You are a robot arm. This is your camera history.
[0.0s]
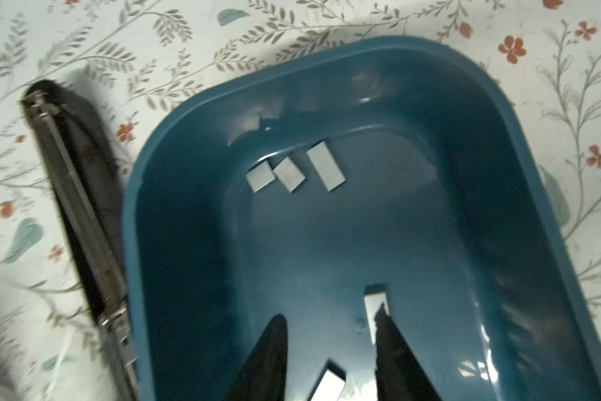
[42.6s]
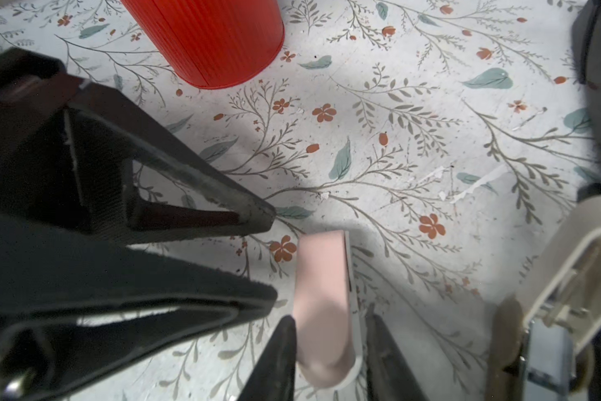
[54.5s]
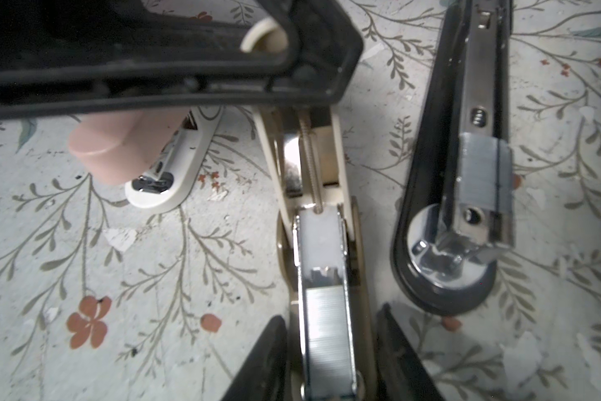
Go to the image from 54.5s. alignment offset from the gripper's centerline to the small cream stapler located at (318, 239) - left 0 cm / up 3 cm
